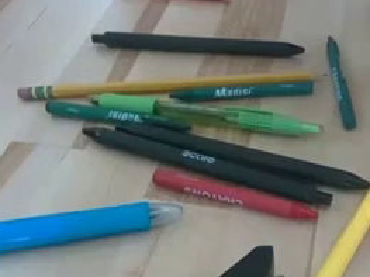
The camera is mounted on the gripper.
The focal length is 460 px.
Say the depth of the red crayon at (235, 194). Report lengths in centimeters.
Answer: roughly 23.0 cm
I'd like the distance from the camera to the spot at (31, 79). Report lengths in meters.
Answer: roughly 0.327 m
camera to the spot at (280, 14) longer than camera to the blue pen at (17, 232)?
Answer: yes
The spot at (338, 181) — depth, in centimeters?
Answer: roughly 22.7 cm
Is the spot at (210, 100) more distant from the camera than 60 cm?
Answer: no
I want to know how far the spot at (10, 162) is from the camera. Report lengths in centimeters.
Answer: roughly 27.6 cm
